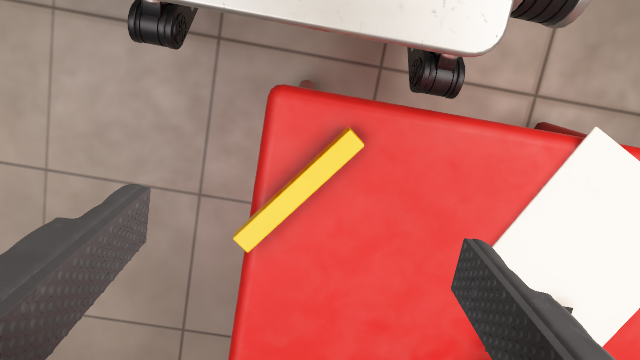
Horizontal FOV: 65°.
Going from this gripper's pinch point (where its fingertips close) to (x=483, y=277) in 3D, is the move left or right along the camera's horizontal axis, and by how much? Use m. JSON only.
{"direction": "right", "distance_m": 0.066}

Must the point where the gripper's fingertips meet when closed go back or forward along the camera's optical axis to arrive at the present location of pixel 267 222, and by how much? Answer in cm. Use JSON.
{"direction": "forward", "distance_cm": 28.7}

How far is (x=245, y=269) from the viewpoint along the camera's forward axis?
53.4cm

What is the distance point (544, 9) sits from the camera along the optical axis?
0.495 meters

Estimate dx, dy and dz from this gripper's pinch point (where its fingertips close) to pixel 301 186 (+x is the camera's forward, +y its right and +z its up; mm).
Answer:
(279, -12, 18)

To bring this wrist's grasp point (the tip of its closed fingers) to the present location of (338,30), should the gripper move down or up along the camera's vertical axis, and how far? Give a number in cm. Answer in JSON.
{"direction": "up", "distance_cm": 15.2}

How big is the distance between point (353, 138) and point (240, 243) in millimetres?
154

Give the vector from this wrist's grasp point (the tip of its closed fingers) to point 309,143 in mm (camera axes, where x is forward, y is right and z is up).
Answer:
(291, -5, 61)

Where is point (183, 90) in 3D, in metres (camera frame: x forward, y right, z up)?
(0.929, -0.254, 0.167)

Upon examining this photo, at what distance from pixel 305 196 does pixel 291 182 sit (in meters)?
0.019

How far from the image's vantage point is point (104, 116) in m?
0.938

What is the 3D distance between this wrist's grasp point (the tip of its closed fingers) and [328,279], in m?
0.338

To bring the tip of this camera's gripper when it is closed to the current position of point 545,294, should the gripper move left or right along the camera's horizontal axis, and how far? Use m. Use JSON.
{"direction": "right", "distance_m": 0.080}

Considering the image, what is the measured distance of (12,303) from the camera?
4.25 inches

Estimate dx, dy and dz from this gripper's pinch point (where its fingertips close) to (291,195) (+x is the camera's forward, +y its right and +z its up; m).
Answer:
(0.281, -0.022, 0.010)

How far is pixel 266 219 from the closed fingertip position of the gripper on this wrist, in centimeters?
29.0

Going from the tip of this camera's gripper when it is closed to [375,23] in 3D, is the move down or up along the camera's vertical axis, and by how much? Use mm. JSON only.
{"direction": "up", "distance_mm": 157}

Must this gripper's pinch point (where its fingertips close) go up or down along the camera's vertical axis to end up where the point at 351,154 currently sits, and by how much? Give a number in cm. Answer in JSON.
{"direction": "up", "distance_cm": 4.9}

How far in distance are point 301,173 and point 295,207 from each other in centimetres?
3.4

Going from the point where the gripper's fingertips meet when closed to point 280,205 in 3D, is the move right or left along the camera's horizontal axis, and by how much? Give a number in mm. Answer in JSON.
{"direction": "left", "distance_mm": 33}
